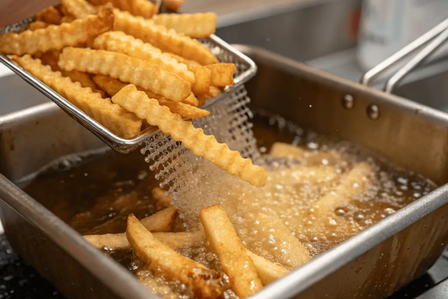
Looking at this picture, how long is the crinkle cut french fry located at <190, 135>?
85 millimeters.
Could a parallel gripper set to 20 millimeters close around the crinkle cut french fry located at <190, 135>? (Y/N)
Y.
